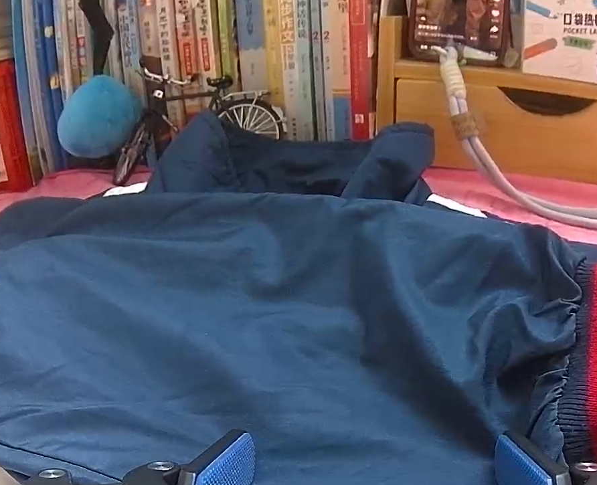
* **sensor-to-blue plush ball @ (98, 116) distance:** 41.4cm.
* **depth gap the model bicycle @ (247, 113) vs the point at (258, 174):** 8.2cm.
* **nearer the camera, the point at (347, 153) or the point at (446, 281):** The point at (446, 281).
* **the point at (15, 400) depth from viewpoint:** 16.4cm.
